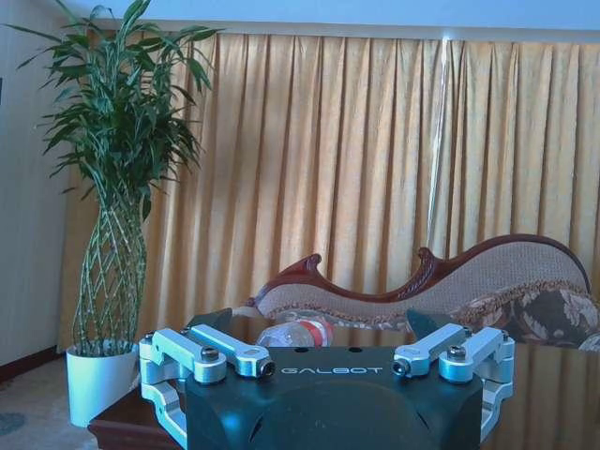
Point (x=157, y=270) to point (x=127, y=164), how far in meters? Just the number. 0.94
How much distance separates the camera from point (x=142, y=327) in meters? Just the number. 2.44
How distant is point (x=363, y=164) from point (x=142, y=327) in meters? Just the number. 1.82
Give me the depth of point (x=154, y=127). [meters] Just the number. 1.67
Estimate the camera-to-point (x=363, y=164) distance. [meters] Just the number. 2.43
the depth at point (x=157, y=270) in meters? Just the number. 2.49
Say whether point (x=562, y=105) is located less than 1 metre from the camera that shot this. No.
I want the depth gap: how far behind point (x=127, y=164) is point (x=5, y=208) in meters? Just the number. 0.31
